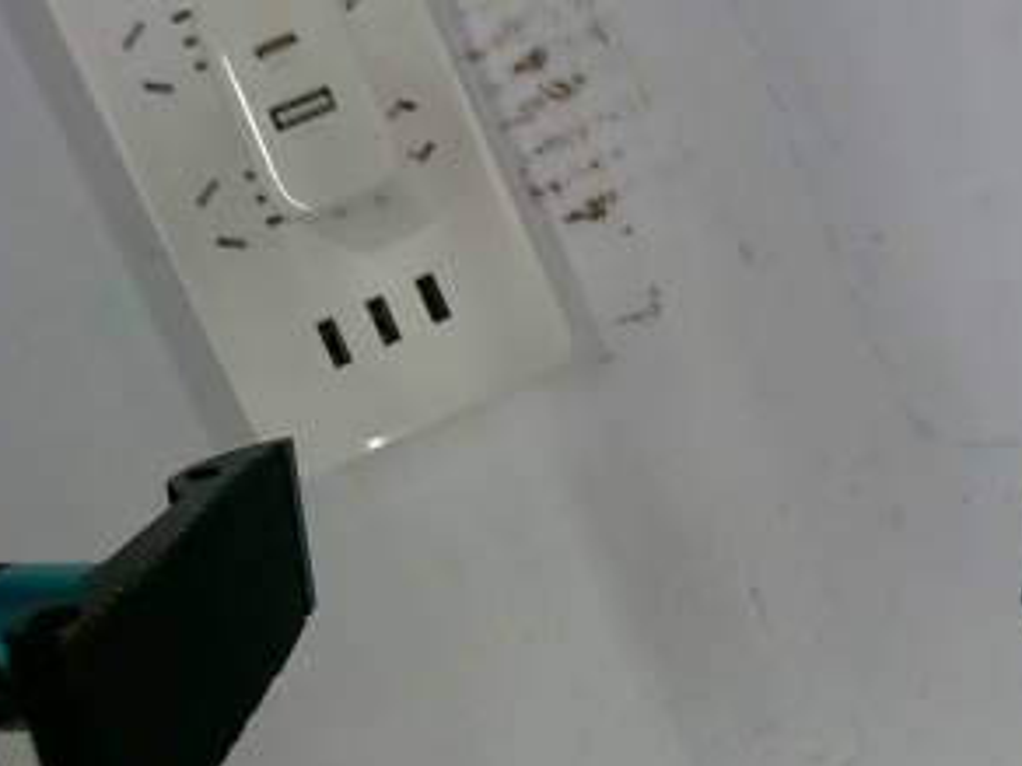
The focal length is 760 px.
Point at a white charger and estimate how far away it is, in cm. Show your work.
Pixel: (278, 43)
Opposite edges: (234, 119), (362, 70)
Apparent span = √((362 - 234)² + (119 - 70)²) = 137 px
Physical span ≈ 3.4 cm
Distance = focal length × physical span / apparent span = 760 × 3.4 / 137 = 18.9 cm
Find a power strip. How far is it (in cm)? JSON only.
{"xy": [376, 306], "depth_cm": 19.3}
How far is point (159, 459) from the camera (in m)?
0.22
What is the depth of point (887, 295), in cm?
22.4
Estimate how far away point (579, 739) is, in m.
0.23
